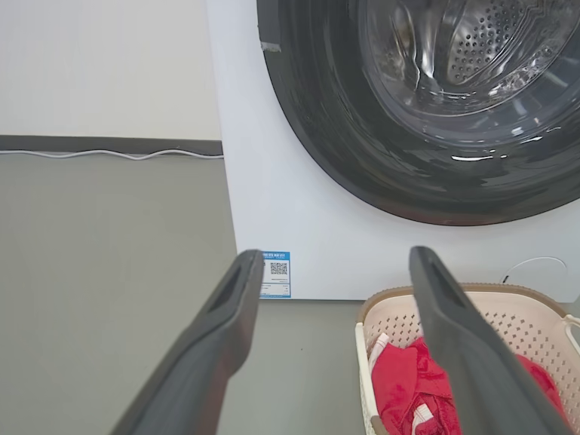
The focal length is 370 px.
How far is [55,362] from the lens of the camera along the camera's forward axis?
59.5cm

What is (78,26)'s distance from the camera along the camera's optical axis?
94.9 cm

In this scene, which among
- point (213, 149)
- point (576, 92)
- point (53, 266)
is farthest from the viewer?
point (213, 149)

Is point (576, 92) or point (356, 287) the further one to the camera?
point (356, 287)

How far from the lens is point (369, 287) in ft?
2.180

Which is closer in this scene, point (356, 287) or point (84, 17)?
point (356, 287)

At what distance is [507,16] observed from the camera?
0.402 metres

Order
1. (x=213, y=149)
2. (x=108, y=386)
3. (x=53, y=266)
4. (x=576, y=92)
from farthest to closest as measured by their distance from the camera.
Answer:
(x=213, y=149), (x=53, y=266), (x=108, y=386), (x=576, y=92)

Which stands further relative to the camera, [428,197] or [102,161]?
[102,161]

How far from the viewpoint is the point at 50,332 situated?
636 millimetres

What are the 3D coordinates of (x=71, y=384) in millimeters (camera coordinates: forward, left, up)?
(568, 321, -247)

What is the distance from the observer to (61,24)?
3.126ft

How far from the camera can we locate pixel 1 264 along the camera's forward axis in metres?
0.765

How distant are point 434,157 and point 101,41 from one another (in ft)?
2.895

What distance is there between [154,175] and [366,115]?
0.778 metres

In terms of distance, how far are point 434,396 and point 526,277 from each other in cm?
29.7

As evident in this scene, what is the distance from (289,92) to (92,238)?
2.006ft

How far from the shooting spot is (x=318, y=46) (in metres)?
0.413

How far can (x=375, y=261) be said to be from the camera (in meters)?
0.630

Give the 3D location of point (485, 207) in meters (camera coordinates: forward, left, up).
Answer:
(0.508, -0.285, 0.015)

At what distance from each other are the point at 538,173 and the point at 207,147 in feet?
2.857

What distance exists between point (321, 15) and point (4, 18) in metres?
0.954

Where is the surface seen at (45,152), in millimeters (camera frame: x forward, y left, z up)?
(1148, 698, 185)
